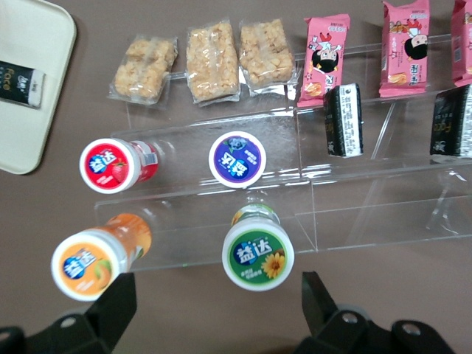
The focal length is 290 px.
[request] In the camera image, the green gum is present on which side of the red-capped bottle @ [110, 164]: left or right?
[reply] right
[request] Which direction, left or right, do you sweep the orange-capped bottle @ [86, 262] to get it closer to the gripper, as the camera sees it?
[reply] right
[request] To lose sight of the orange-capped bottle @ [86, 262] as quickly as possible by panning, which way should the camera go, right or left?
[reply] right
[request] If I drag the red-capped bottle @ [110, 164] straight toward the blue-capped bottle @ [237, 158], which way does it move in the image, left or right?
[reply] right
[request] If a level laser beam moves downward across the image from its top, which of the green gum or the red-capped bottle @ [110, 164] does it cross first?
[reply] the red-capped bottle
